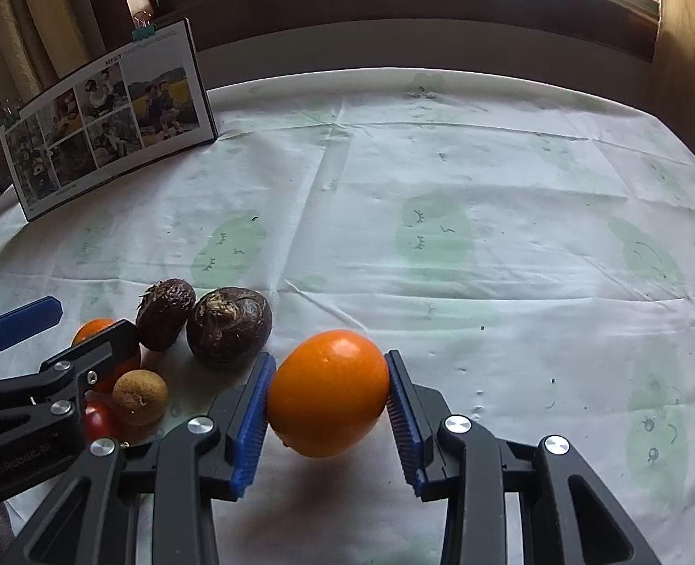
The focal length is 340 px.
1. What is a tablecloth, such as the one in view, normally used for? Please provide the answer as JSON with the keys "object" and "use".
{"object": "tablecloth", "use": "covering and protecting a table"}
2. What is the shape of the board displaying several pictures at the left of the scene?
Flat and rectangular
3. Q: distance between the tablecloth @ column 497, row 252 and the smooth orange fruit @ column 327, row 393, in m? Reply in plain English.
Straight line: 0.127m.
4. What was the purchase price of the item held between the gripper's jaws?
The price of the held item cannot be determined from the photo.
